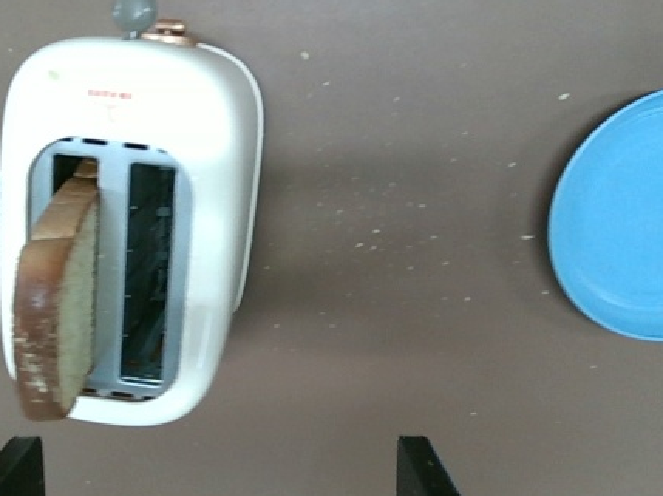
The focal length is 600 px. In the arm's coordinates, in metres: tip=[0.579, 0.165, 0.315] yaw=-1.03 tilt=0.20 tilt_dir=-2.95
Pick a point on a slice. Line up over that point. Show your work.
Slice: at (57, 261)
Going straight down, the gripper lands at: (275, 188)
Gap right in the image: about -0.086 m
Gap up in the image: about 0.019 m, after correcting for the viewing angle (in raw pixels, the point is below the landing spot)
Image right, in the arm's axes = (cos(yaw), sin(yaw)) = (cos(-1.03), sin(-1.03)) = (0.515, -0.857)
Image up, in the arm's axes = (-sin(yaw), cos(yaw)) = (0.857, 0.515)
Move = gap right * image right + gap up * image up = -0.086 * (0.515, -0.857) + 0.019 * (0.857, 0.515) = (-0.028, 0.083) m
Goal = tip + move = (0.579, 0.165) + (-0.028, 0.083) = (0.551, 0.248) m
Length of the move = sqrt((-0.028)^2 + 0.083^2) = 0.088 m
Lined up to begin with (within 0.02 m)? 0.088 >= 0.02, so no
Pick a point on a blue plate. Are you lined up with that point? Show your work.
Blue plate: at (648, 235)
Going straight down, the gripper lands at: (275, 188)
Gap right in the image: about 0.290 m
Gap up in the image: about -0.039 m
Image right, in the arm's axes = (cos(yaw), sin(yaw)) = (cos(-1.03), sin(-1.03)) = (0.515, -0.857)
Image up, in the arm's axes = (-sin(yaw), cos(yaw)) = (0.857, 0.515)
Move = gap right * image right + gap up * image up = 0.290 * (0.515, -0.857) + (-0.039) * (0.857, 0.515) = (0.116, -0.269) m
Goal = tip + move = (0.579, 0.165) + (0.116, -0.269) = (0.695, -0.104) m
Length of the move = sqrt(0.116^2 + (-0.269)^2) = 0.293 m
Lined up (within 0.02 m)? 0.293 >= 0.02, so no
